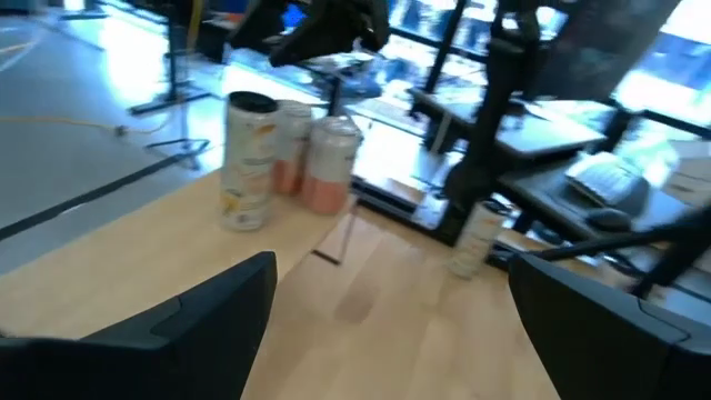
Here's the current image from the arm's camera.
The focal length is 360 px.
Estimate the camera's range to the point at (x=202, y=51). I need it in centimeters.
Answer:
368.6 centimeters
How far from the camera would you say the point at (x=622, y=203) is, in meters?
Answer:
0.951 meters
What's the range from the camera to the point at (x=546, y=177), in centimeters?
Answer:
102.9 centimeters
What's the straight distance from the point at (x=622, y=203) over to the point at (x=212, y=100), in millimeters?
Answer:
3048 millimeters
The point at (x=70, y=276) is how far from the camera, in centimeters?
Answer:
32.7 centimeters
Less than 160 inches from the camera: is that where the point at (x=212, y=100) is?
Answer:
yes
